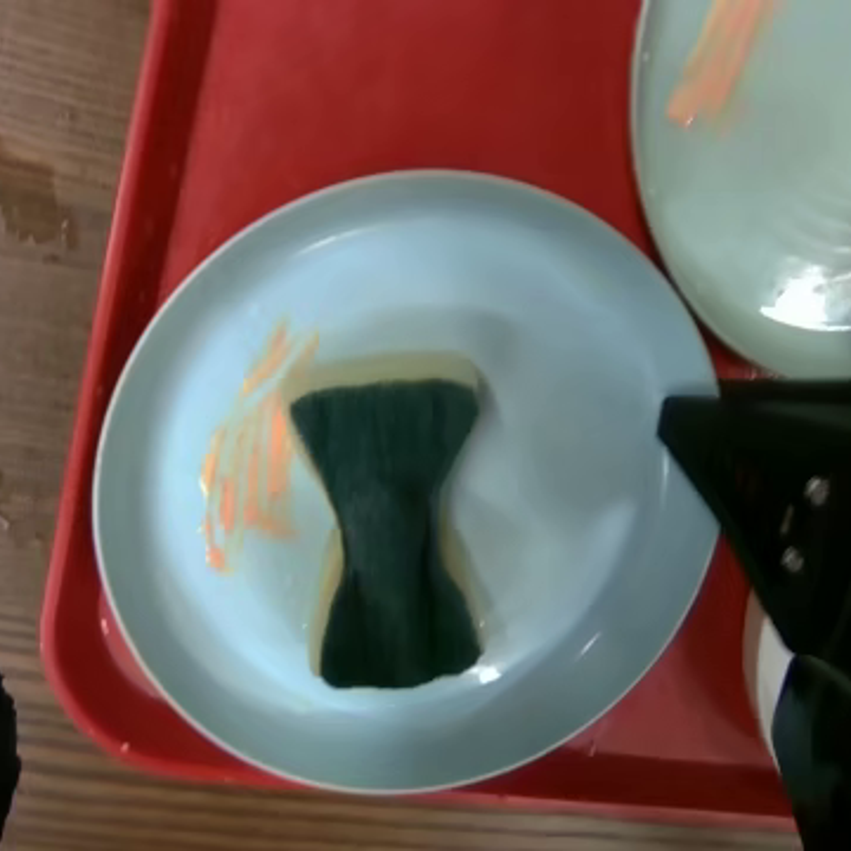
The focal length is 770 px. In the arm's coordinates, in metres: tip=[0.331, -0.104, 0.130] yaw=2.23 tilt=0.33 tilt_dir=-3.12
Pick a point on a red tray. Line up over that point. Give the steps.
Red tray: pixel (303, 93)
Going straight down, the gripper lands at: (298, 455)
Error right in the image ~ 0.002 m
Error up in the image ~ 0.101 m
Image right, in the arm's axes = (cos(yaw), sin(yaw)) = (cos(2.23), sin(2.23)) = (-0.612, 0.790)
Image up, in the arm's axes = (-sin(yaw), cos(yaw)) = (-0.790, -0.612)
Move = error right * image right + error up * image up = 0.002 * (-0.612, 0.790) + 0.101 * (-0.790, -0.612) = (-0.081, -0.060) m
Goal = tip + move = (0.331, -0.104) + (-0.081, -0.060) = (0.250, -0.164) m
Distance to move = sqrt((-0.081)**2 + (-0.060)**2) = 0.101 m
Lined up to begin with (within 0.02 m)? 0.101 >= 0.02, so no
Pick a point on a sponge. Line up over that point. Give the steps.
Sponge: pixel (381, 412)
Going straight down, the gripper lands at: (298, 455)
Error right in the image ~ 0.019 m
Error up in the image ~ 0.017 m
Image right, in the arm's axes = (cos(yaw), sin(yaw)) = (cos(2.23), sin(2.23)) = (-0.612, 0.790)
Image up, in the arm's axes = (-sin(yaw), cos(yaw)) = (-0.790, -0.612)
Move = error right * image right + error up * image up = 0.019 * (-0.612, 0.790) + 0.017 * (-0.790, -0.612) = (-0.025, 0.005) m
Goal = tip + move = (0.331, -0.104) + (-0.025, 0.005) = (0.306, -0.099) m
Distance to move = sqrt((-0.025)**2 + 0.005**2) = 0.025 m
Lined up to begin with (within 0.02 m)? 0.025 >= 0.02, so no
